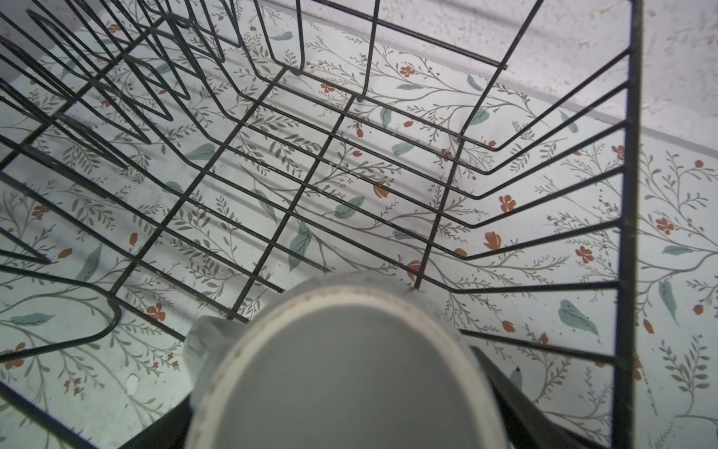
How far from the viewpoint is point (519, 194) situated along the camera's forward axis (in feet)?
0.777

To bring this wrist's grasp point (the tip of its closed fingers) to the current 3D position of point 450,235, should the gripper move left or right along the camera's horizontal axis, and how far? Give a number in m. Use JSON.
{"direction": "right", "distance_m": 0.083}

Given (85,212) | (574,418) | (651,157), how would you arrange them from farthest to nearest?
(651,157), (85,212), (574,418)

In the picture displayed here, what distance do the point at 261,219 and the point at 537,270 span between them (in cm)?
23.8

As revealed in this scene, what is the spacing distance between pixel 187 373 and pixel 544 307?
272 mm

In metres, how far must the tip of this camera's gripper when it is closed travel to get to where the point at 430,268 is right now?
0.130

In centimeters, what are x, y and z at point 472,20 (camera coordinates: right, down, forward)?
(13.2, -21.0, 28.4)

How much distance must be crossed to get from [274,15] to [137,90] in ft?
0.574

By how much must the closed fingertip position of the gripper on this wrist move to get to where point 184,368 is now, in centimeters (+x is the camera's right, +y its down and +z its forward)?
(-11.9, 4.8, 8.1)

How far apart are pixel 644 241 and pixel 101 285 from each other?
1.502 feet

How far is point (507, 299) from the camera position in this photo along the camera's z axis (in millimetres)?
202

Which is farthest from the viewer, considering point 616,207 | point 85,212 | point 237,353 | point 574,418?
point 616,207

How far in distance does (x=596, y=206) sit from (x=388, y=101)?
8.77 inches

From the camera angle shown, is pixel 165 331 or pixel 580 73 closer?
pixel 165 331

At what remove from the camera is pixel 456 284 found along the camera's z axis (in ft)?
0.671

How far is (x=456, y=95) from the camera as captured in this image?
0.278 m

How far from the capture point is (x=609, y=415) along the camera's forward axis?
0.582 ft

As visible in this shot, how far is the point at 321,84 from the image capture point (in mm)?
274

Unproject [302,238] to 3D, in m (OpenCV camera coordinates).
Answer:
(-0.046, 0.016, 0.212)

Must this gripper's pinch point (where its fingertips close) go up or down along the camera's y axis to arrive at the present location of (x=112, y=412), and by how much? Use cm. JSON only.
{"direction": "down", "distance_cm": 7.0}

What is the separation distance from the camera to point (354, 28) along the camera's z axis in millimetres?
308

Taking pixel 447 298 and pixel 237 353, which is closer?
pixel 237 353

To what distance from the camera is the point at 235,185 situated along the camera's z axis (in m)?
0.225

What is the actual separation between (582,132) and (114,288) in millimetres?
454

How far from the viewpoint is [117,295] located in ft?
0.623

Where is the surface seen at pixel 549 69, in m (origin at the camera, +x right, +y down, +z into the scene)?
(0.227, -0.163, 0.295)
